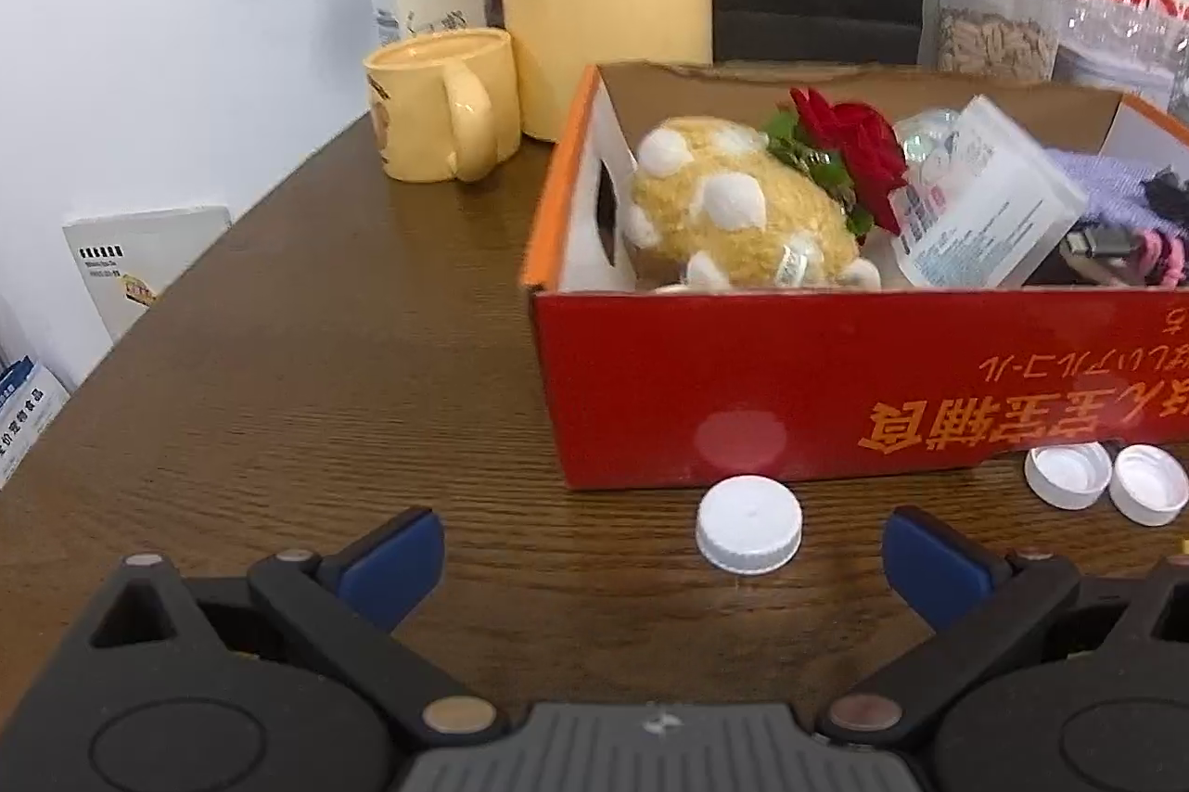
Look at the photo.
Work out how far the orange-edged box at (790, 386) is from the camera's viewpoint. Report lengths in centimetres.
About 17.5 cm
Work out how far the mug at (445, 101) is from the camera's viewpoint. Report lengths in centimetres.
About 36.2 cm
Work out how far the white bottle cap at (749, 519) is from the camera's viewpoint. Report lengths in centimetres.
About 18.5 cm
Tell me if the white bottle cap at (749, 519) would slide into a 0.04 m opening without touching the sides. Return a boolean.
True
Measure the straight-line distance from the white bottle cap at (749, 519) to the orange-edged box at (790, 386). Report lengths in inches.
About 1.6 in
